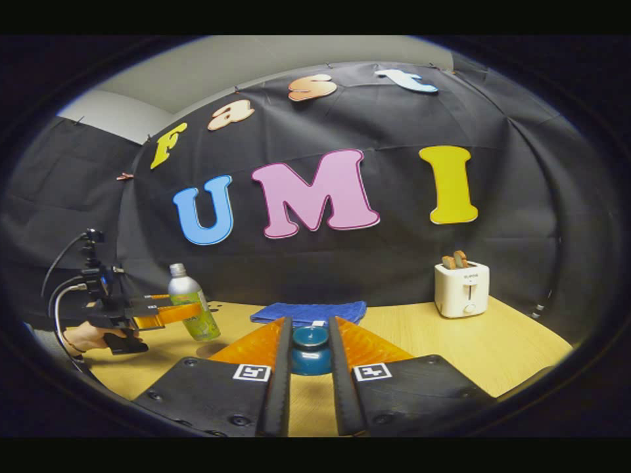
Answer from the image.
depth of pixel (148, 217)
It's 84.9 centimetres away.
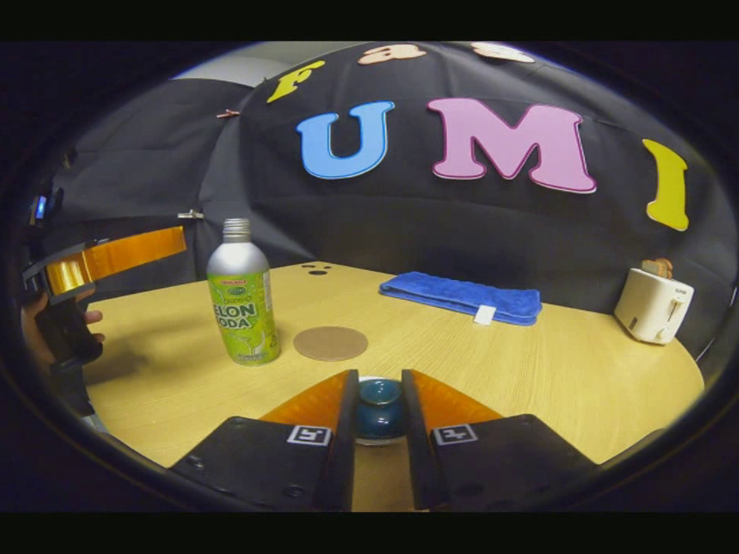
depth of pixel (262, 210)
It's 92.6 centimetres away.
